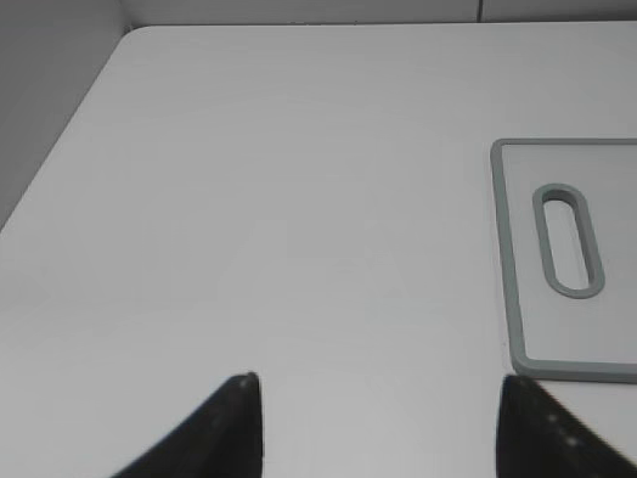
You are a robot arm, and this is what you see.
Operator: fingertips to the board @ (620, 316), forward component along the tool axis only?
Robot: 0.250 metres
Operator: Align with the board: left or right?
Robot: right
